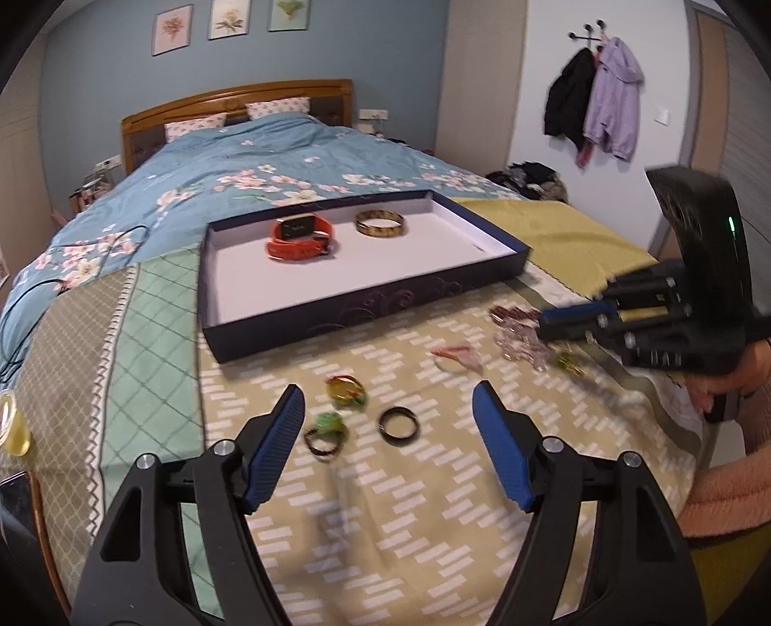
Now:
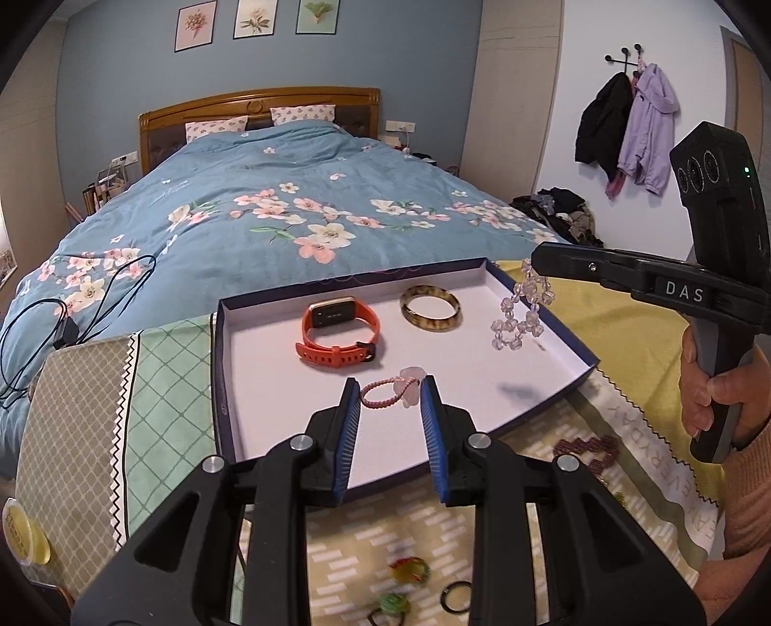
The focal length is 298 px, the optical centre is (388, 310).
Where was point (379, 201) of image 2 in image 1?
[351, 175]
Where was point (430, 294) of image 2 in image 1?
[381, 217]
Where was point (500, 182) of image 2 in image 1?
[473, 161]
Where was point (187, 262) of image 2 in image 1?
[177, 226]
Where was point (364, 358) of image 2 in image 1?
[320, 252]
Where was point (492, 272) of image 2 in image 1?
[437, 201]
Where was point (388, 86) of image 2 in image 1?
[359, 76]
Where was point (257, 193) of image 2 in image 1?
[238, 173]
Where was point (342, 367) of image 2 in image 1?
[302, 259]
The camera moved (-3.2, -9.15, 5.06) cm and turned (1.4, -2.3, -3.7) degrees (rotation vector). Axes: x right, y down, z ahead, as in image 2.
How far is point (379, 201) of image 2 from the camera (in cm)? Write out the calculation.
Same point in image 1: (351, 175)
Lens distortion: too large to triangulate
Depth by eye ≈ 85.5 cm
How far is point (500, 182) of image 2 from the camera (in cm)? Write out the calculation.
Same point in image 1: (473, 161)
Lens distortion: too large to triangulate
Depth by eye ≈ 206.6 cm
